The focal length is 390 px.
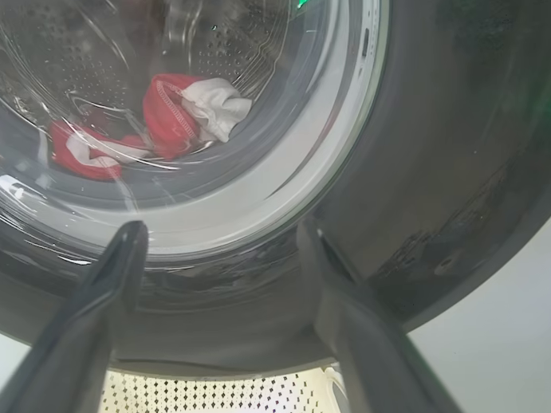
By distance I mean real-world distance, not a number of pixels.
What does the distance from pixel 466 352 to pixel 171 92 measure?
0.660 m

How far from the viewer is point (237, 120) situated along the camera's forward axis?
16.01 inches

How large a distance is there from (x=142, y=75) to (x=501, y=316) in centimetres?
79.4

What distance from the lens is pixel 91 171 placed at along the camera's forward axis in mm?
348

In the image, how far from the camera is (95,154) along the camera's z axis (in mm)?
357

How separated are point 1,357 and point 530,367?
819 mm

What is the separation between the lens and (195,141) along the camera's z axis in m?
0.408

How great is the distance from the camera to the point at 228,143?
39.9cm

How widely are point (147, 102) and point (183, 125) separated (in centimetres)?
4.5

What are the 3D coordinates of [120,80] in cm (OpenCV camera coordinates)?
(-15.6, -12.7, 37.0)

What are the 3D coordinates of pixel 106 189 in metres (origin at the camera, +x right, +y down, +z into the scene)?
(-0.162, -0.016, 0.353)

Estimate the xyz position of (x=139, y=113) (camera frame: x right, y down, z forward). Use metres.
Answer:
(-0.141, -0.097, 0.389)

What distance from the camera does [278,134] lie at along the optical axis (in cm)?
36.0

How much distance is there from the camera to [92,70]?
1.168ft

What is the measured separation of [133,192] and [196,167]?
6.7cm

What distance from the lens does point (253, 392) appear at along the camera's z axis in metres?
0.524

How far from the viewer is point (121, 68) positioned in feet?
1.197

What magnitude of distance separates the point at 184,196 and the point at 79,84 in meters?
0.154
